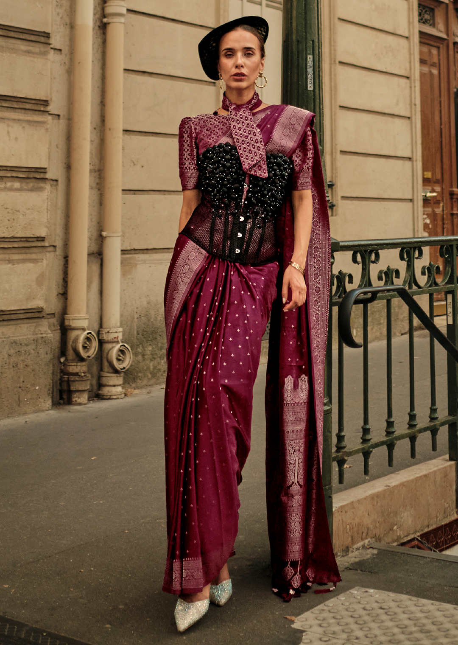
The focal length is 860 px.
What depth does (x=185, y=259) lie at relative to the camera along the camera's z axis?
3053mm

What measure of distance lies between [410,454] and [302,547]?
5.44 ft

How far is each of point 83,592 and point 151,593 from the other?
0.79 feet

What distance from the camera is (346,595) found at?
307 cm

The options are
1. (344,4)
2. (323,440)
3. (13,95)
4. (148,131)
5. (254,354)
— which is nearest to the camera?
(254,354)

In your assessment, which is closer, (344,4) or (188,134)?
(188,134)

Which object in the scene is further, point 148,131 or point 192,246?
point 148,131

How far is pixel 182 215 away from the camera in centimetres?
315

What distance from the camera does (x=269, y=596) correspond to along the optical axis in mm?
3057

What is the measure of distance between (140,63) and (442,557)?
16.2 feet

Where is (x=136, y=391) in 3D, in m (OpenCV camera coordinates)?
(-0.75, 0.56, 6.96)

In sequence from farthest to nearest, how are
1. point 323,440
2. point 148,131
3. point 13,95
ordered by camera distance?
point 148,131 → point 13,95 → point 323,440

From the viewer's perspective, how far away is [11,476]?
15.0 feet

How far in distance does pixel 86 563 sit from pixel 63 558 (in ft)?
0.38

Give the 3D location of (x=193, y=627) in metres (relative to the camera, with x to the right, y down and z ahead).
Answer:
(-0.11, 0.99, 2.78)

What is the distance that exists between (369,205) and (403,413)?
3995 millimetres

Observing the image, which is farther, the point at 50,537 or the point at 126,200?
the point at 126,200

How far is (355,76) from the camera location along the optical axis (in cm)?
938

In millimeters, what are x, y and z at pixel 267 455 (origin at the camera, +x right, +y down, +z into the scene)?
(146, 506, 3254)

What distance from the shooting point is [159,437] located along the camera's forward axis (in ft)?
17.9

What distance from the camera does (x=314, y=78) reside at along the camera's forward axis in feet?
13.4

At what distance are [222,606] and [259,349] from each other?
90 centimetres

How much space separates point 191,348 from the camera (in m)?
2.93
